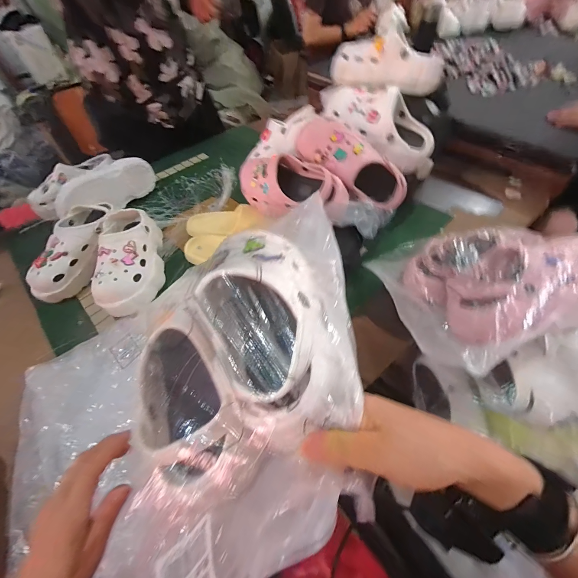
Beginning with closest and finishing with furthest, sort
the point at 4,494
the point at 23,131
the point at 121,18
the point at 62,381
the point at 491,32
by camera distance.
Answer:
1. the point at 4,494
2. the point at 62,381
3. the point at 121,18
4. the point at 491,32
5. the point at 23,131

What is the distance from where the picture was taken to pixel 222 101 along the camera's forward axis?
1.424m

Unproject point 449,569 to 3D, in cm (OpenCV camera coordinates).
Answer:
(29.3, 51.5, 52.3)

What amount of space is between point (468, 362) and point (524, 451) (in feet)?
0.564

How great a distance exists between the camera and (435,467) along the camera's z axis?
0.577ft

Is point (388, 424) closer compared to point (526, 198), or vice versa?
point (388, 424)

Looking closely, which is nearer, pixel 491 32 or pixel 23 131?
pixel 491 32

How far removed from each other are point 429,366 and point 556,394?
0.176 meters

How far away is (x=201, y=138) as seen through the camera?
1061mm

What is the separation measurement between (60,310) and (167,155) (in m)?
0.629

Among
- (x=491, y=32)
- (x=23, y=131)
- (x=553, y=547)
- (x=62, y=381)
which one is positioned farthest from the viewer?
(x=23, y=131)

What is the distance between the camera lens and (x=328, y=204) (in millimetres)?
571

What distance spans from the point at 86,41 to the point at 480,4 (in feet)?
5.654

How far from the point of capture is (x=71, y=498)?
9.63 inches

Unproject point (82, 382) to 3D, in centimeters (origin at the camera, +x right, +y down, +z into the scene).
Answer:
(-36.3, 16.4, 50.1)

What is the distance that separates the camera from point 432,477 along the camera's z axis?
17.5cm

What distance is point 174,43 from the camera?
2.708 ft

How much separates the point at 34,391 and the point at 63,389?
52 millimetres

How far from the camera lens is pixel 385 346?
0.489 metres

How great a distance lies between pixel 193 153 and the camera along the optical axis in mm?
1027

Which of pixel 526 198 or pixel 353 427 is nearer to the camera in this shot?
pixel 353 427

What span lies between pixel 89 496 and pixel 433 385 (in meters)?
0.515

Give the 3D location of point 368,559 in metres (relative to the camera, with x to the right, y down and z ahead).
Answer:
(0.113, 0.388, 0.409)
